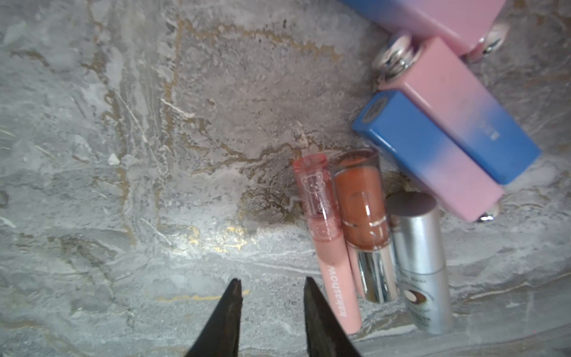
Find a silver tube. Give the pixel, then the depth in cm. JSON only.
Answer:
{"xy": [420, 256], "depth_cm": 10.5}

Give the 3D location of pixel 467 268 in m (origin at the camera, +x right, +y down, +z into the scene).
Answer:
(0.125, 0.056, 0.128)

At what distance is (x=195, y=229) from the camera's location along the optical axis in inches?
4.74

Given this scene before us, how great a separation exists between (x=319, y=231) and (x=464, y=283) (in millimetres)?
114

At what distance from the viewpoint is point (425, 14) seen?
7.2 centimetres

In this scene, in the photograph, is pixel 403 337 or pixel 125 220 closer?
pixel 125 220

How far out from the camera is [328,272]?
0.111 meters

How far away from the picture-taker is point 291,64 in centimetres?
9.5

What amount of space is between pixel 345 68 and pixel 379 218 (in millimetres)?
70

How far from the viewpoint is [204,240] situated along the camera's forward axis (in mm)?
123

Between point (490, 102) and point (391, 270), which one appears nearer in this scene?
point (490, 102)

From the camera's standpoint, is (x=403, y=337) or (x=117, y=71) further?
(x=403, y=337)

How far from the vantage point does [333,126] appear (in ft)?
0.339

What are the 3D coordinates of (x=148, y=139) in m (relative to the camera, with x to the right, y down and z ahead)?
(-0.066, -0.018, 0.105)

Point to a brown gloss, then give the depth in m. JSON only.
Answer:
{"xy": [361, 213], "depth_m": 0.098}

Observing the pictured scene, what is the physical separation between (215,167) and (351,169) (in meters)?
0.070

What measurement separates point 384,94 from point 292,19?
5.2cm

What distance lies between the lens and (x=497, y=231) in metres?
0.121

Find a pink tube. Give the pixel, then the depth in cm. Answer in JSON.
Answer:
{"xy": [327, 235], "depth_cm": 10.4}

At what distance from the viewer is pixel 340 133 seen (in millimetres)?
104
